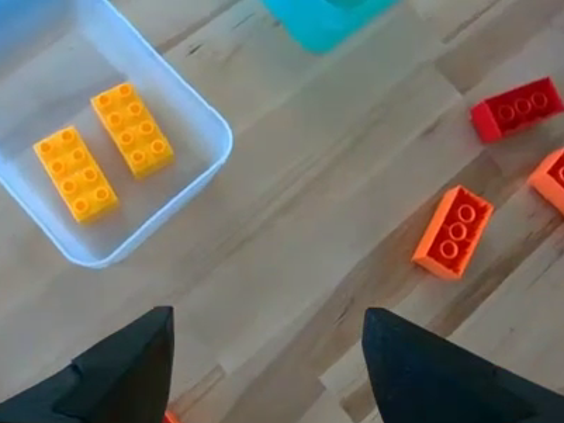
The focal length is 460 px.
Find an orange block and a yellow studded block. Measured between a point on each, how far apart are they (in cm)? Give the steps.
Orange block: at (452, 235), depth ≈ 33.8 cm
Yellow studded block: at (127, 120), depth ≈ 33.0 cm
Offset in the image plane ≈ 25.4 cm
Depth offset = 33.8 - 33.0 = 0.8 cm
Straight-line distance = √(offset in the image plane² + depth offset²) = √(25.4² + 0.8²) = 25.4 cm
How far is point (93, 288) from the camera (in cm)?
32.7
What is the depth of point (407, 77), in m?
0.380
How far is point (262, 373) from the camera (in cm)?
33.0
